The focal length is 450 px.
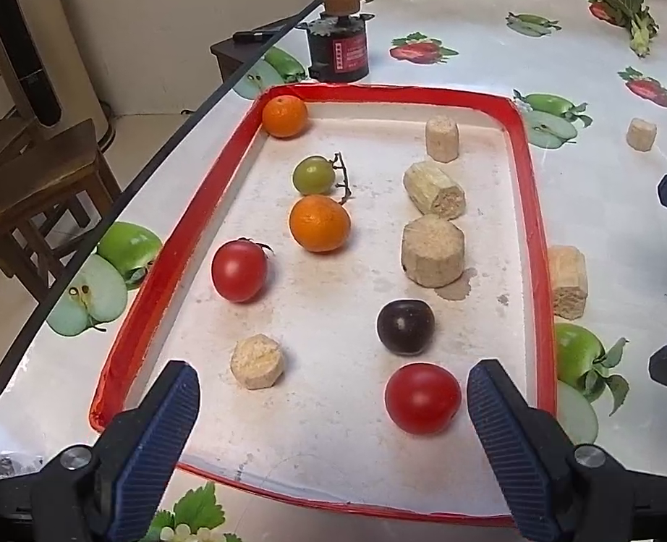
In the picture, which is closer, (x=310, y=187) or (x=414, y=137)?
(x=310, y=187)

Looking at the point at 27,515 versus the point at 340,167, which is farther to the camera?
the point at 340,167

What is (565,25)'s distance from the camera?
0.490 metres

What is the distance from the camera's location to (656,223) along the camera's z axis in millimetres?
257

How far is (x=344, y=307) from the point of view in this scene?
24.2cm

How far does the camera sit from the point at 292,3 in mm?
1383

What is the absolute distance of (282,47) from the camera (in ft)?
1.391

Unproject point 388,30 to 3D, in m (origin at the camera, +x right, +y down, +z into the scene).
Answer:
(0.068, -0.299, 0.494)

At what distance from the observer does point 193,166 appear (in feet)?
1.045

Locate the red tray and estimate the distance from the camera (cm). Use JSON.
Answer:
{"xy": [530, 181], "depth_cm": 25.5}

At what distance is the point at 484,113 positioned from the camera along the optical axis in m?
0.329

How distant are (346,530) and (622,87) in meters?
0.482

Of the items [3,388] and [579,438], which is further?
[3,388]

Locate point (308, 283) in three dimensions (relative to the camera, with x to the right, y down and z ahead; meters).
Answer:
(-0.014, 0.007, 0.254)

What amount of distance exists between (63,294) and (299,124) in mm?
216

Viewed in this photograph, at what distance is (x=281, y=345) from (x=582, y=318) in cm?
16.8

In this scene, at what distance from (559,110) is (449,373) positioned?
293mm

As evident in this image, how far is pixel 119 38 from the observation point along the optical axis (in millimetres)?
1632
